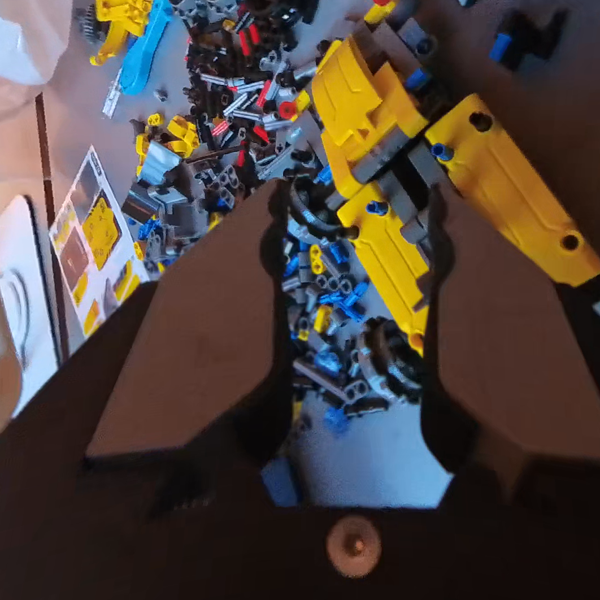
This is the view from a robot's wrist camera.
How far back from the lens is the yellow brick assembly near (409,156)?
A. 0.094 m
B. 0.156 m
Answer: B.
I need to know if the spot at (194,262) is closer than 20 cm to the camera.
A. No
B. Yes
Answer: B.
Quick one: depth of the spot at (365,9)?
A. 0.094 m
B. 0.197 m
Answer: B.
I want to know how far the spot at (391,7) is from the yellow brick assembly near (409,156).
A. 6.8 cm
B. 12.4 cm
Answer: A.
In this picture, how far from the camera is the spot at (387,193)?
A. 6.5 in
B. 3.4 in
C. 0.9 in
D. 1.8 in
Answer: A.
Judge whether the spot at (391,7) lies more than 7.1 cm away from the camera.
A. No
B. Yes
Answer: B.
